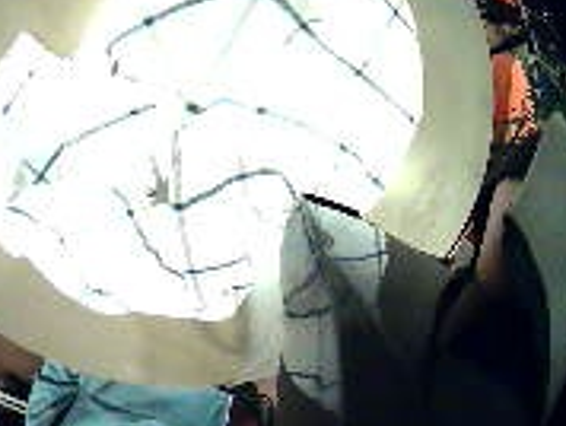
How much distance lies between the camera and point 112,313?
0.597ft

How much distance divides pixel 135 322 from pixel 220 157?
179 mm

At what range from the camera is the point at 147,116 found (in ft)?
0.422

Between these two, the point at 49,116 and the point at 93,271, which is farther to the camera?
the point at 93,271

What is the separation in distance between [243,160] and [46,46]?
152 mm

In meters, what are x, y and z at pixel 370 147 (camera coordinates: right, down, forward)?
(0.069, -0.049, 0.195)

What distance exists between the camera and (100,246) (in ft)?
0.493

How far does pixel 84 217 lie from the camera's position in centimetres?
13.7

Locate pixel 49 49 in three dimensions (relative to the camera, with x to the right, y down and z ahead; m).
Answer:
(-0.128, -0.107, 0.085)

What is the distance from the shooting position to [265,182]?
0.175 m

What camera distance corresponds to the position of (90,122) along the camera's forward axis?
0.377ft

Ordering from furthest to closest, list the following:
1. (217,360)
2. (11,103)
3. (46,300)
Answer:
(217,360), (46,300), (11,103)

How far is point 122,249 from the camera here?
15.8 centimetres

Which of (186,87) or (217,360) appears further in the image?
(217,360)

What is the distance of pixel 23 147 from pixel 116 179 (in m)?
0.074

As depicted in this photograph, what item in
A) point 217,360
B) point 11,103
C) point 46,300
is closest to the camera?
point 11,103

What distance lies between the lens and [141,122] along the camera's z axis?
0.129 meters

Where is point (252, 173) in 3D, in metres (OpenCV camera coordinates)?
(-0.019, -0.027, 0.169)

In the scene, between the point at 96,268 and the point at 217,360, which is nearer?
the point at 96,268

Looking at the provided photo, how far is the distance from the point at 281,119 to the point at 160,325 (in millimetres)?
211

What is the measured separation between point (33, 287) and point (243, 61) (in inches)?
10.30

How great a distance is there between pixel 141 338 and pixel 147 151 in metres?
0.196

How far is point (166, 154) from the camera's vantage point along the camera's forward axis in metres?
0.143
